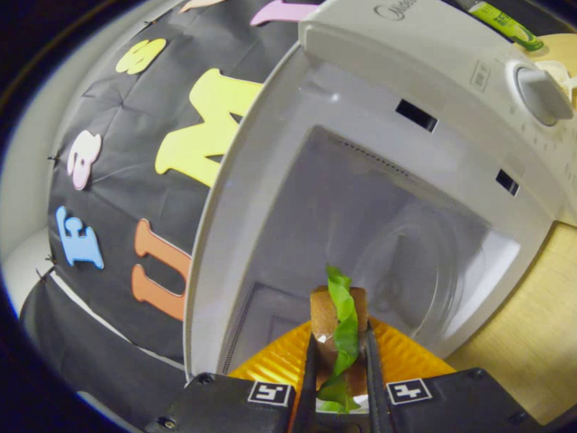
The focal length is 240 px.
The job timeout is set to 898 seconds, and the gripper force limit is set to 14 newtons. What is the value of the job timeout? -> 898 seconds
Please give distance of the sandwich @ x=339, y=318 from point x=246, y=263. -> 2.3 inches
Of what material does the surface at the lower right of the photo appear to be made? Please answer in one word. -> Wood
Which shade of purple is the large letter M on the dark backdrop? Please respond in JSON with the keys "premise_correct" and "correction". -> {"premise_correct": false, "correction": "The large letter M is yellow, not purple."}
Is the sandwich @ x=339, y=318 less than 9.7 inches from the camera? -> Yes
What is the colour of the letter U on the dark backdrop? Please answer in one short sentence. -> The letter U is orange.
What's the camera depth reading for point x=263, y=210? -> 4.1 inches
